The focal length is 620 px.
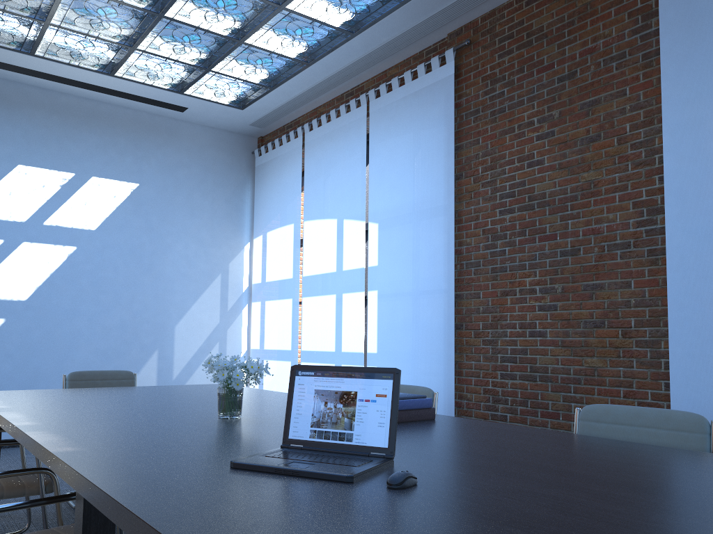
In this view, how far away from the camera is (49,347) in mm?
6872

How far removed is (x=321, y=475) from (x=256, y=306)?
22.0 feet

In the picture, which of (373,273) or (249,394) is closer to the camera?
(249,394)

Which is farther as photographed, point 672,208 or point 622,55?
point 622,55

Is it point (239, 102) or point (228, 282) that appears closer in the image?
point (239, 102)

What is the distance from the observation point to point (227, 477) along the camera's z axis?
5.30ft

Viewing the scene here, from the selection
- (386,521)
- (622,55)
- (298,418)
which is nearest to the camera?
(386,521)

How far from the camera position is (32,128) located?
6.90 m

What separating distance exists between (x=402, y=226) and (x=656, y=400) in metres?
2.78

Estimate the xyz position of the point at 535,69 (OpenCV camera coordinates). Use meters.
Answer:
(1.40, -1.74, 4.83)

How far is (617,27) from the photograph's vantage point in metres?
4.28

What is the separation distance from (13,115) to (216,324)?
3.33m

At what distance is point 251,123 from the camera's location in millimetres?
8009

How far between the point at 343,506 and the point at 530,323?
12.0 ft

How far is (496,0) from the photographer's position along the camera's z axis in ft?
16.7

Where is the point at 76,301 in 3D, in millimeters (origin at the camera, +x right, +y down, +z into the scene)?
(-3205, 113, 7073)

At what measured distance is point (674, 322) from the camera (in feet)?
12.4

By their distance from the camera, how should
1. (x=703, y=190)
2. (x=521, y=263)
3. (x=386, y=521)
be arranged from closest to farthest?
1. (x=386, y=521)
2. (x=703, y=190)
3. (x=521, y=263)

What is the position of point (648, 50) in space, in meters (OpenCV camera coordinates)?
(1.94, -1.60, 4.09)

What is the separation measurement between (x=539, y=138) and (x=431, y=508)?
400 cm

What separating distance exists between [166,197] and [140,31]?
7.98 ft

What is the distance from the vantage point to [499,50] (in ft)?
16.9

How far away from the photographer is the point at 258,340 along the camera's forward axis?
26.5ft
